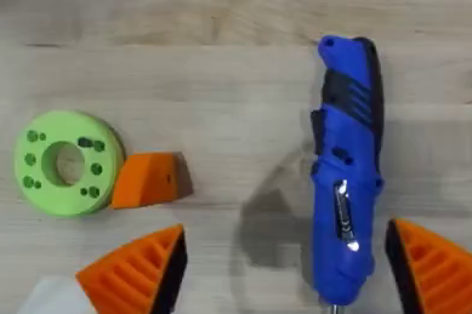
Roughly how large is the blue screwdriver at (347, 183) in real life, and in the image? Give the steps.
Actual size ≈ 19.8 cm
Endpoints: (347, 38), (347, 304)
Size in the image = 304 - 38 = 266 px
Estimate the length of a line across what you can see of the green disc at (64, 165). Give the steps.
Actual size ≈ 8.7 cm
Endpoints: (48, 213), (82, 114)
Size in the image = √((82 - 48)² + (213 - 114)²) = 105 px
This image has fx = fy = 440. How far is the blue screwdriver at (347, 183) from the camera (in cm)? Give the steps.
Distance from the camera = focal length × actual size / size in the image = 440 × 19.8 / 266 = 32.8 cm
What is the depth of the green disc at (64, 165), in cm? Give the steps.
Distance from the camera = focal length × actual size / size in the image = 440 × 8.7 / 105 = 36.5 cm
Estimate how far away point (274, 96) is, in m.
0.366
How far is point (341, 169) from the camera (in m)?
0.326
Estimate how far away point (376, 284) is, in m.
0.372
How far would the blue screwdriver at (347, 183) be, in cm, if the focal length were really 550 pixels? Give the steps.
Distance from the camera = focal length × actual size / size in the image = 550 × 19.8 / 266 = 40.9 cm
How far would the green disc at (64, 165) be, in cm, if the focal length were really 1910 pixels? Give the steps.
Distance from the camera = focal length × actual size / size in the image = 1910 × 8.7 / 105 = 158.3 cm
